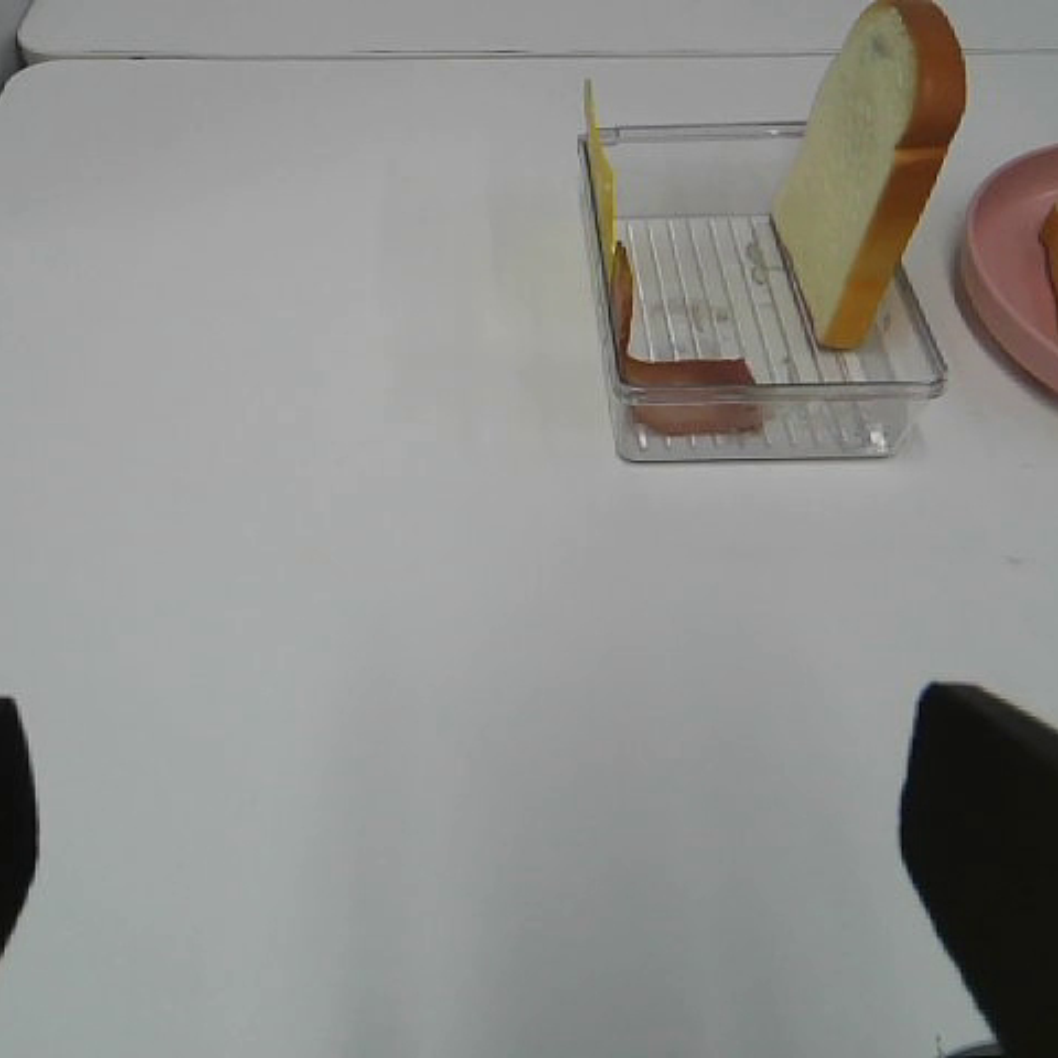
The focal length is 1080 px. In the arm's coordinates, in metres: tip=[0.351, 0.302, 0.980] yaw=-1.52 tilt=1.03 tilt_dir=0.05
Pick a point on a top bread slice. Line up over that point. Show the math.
Top bread slice: pixel (891, 100)
Spot straight below the gripper: below the picture
Error right in the picture ≈ 0.177 m
Error up in the picture ≈ 0.349 m
Picture right, in the arm's axes = (cos(yaw), sin(yaw)) = (cos(-1.52), sin(-1.52)) = (0.051, -0.999)
Picture up, in the arm's axes = (-sin(yaw), cos(yaw)) = (0.999, 0.051)
Move = error right · picture right + error up · picture up = 0.177 · (0.051, -0.999) + 0.349 · (0.999, 0.051) = (0.358, -0.159) m
Goal = tip + move = (0.351, 0.302) + (0.358, -0.159) = (0.709, 0.143) m
Distance to move = √(0.358² + (-0.159)²) = 0.392 m
Lined up before moving (within 0.02 m)? 0.392 ≥ 0.02, so no
